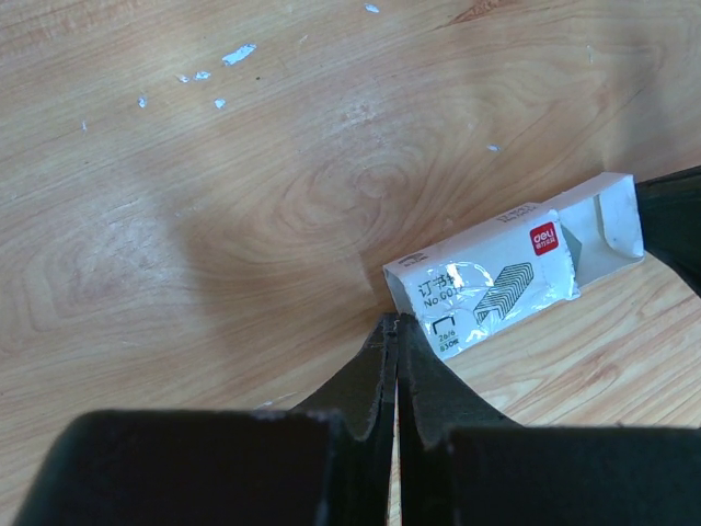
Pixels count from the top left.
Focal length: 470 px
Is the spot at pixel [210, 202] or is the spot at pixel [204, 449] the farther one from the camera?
spot at pixel [210, 202]
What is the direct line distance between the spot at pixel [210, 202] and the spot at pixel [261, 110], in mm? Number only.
28
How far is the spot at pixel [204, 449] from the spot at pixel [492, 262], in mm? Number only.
114
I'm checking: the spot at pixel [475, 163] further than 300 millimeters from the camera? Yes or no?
No.
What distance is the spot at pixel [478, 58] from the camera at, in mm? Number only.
140
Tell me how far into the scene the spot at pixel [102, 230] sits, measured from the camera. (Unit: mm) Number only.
128
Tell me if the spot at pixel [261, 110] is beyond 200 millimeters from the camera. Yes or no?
No.
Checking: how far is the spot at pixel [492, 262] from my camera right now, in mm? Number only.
135
